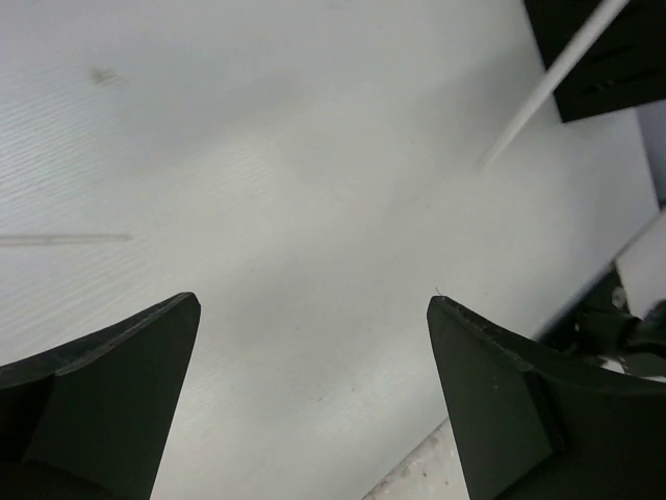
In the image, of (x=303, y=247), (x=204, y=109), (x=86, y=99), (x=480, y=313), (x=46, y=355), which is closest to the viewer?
(x=46, y=355)

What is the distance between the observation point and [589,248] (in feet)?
1.818

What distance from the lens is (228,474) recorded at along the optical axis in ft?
1.133

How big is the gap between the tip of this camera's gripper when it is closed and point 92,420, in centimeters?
8.1

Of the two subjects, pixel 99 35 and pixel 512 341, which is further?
pixel 99 35

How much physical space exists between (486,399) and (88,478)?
0.090 m

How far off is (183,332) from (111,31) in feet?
0.853

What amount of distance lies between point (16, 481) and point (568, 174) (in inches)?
23.71

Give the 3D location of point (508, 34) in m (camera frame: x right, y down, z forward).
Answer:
(0.206, -0.254, 0.462)

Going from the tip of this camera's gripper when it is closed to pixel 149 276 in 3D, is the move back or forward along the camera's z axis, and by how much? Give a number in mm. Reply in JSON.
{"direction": "forward", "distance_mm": 158}

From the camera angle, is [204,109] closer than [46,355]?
No

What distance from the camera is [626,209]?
1.934 ft

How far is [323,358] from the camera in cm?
37.9

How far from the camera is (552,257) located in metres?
0.519

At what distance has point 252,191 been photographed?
0.339m

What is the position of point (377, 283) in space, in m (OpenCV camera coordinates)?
(0.048, 0.027, 0.401)

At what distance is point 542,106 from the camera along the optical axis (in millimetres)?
496

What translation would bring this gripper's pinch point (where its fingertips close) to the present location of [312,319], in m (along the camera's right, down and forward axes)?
(-0.009, 0.040, 0.222)

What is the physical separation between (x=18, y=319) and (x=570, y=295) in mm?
599

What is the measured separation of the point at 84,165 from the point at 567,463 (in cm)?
31.8

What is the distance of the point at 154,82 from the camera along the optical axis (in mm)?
300

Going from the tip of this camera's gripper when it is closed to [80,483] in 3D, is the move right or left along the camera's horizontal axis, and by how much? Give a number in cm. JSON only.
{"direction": "left", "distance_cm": 4.5}

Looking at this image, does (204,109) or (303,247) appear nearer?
(204,109)

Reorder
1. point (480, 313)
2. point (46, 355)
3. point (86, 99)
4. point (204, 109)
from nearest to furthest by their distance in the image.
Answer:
point (46, 355), point (86, 99), point (204, 109), point (480, 313)

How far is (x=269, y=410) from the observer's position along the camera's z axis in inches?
14.09

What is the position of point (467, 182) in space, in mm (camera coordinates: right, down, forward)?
(153, -81, 446)

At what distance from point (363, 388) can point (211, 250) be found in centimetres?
20.0
